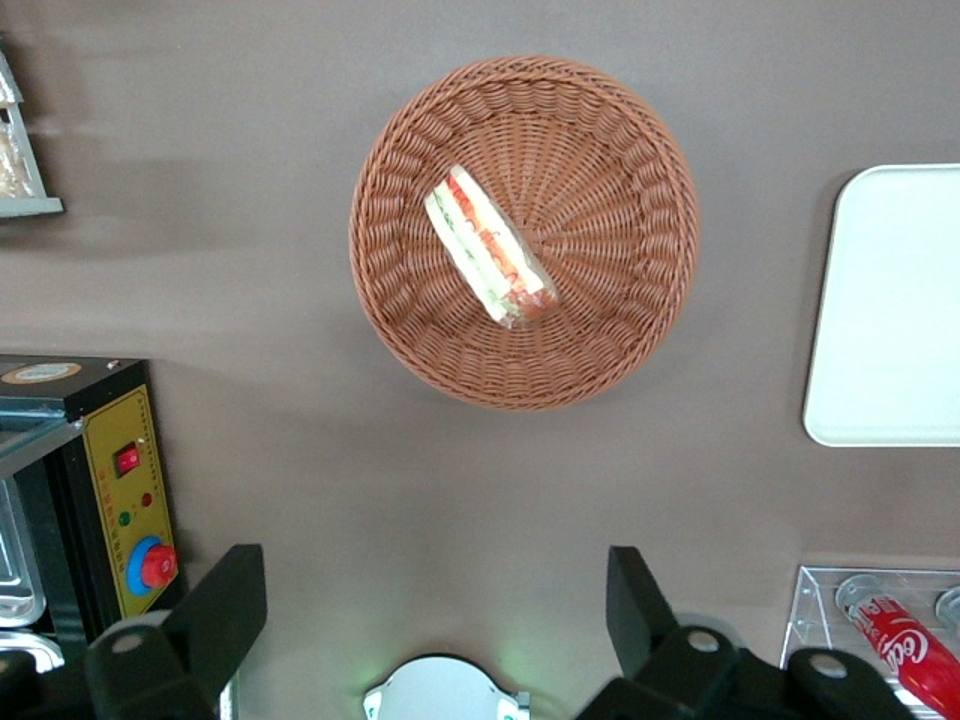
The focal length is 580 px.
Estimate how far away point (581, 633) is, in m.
0.672
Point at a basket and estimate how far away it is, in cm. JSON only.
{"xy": [630, 299], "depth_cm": 53.4}
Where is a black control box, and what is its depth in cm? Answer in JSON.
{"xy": [128, 510], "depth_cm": 56.3}
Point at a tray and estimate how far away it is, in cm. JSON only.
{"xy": [891, 299], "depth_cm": 53.7}
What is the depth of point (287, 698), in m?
0.727
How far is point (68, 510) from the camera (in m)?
0.498
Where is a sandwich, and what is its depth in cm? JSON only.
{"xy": [489, 248], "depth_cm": 44.8}
